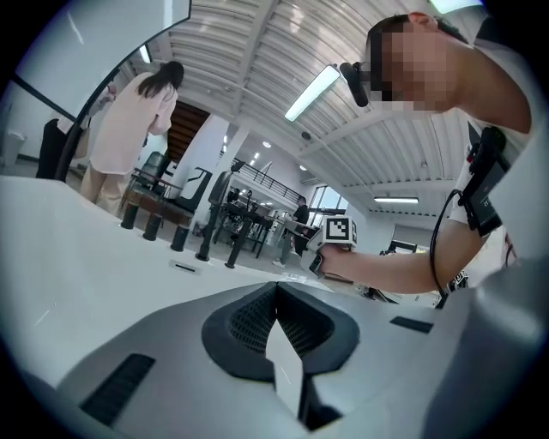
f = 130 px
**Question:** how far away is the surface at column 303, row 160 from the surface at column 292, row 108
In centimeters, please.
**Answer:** 170.5 centimeters.

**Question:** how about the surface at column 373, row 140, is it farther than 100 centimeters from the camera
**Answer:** Yes.

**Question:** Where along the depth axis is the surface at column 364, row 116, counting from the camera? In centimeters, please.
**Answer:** 147.4 centimeters.

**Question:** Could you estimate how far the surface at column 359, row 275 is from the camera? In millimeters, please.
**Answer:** 243 millimeters.

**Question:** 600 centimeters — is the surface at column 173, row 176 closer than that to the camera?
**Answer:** Yes.

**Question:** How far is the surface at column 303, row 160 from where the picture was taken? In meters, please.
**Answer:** 3.318 meters.

